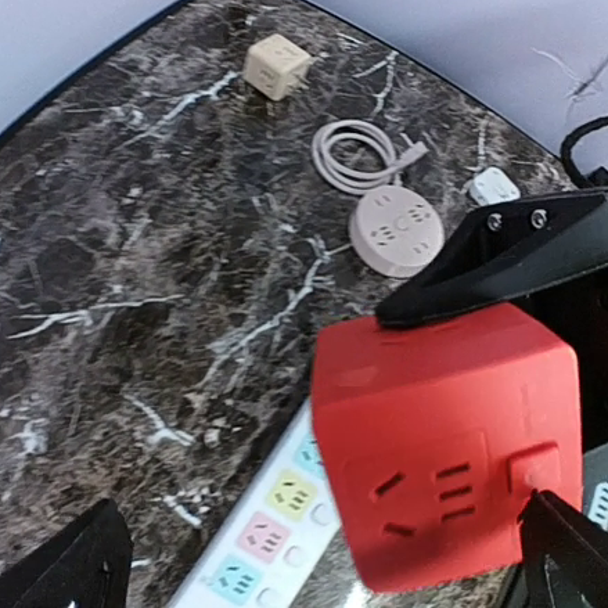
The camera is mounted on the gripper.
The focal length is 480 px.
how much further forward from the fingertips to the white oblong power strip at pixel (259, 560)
14.6 cm
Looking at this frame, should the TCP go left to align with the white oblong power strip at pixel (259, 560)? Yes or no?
yes
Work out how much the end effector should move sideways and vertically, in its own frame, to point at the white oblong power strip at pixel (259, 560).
left 4.9 cm, then down 24.8 cm
